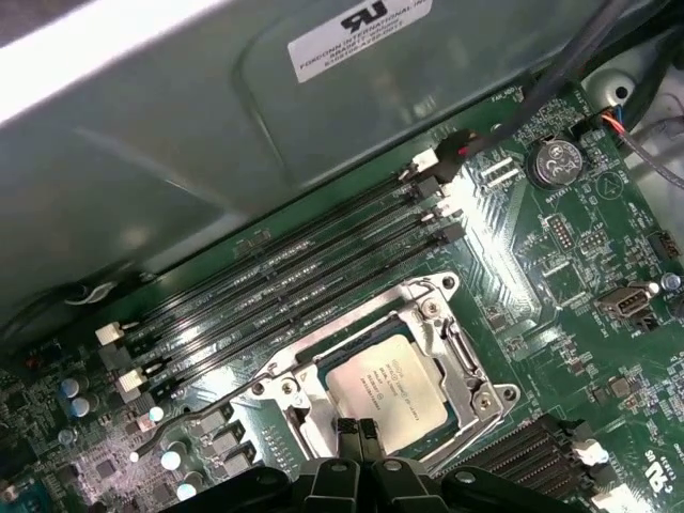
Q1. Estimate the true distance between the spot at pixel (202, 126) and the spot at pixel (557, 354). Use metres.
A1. ~0.172 m

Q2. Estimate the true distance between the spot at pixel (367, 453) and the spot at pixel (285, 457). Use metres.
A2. ~0.070 m

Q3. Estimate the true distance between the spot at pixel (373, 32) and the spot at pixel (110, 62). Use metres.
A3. ~0.049 m

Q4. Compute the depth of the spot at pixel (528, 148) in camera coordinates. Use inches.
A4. It's about 7.3 in away.

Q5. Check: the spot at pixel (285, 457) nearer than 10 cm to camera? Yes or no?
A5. no

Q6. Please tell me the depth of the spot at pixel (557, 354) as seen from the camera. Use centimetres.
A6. Approximately 18.5 cm.

